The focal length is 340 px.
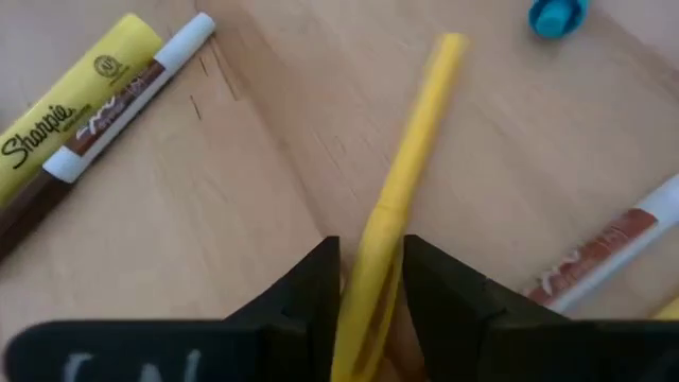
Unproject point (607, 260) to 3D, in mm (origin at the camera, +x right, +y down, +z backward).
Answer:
(75, 19, -96)

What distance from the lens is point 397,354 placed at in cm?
9.4

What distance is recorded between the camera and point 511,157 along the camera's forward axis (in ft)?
0.372

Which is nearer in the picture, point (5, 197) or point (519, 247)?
point (519, 247)

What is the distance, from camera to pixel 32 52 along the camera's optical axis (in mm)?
162

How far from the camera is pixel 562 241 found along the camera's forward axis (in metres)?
0.103

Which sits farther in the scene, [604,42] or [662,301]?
[604,42]

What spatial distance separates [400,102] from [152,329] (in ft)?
0.364

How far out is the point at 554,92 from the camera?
119 mm

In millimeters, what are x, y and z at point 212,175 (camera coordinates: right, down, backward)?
(-48, -7, -126)

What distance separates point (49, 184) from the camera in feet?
0.438

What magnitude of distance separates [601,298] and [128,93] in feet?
0.584

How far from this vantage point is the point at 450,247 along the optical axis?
0.349 feet

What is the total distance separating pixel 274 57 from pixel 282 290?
10.5cm

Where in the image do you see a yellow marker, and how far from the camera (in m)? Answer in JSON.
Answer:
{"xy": [408, 174], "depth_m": 0.111}

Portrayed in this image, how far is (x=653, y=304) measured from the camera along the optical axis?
9.4 cm

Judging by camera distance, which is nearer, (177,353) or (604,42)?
(177,353)

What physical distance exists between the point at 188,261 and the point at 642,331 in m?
0.117
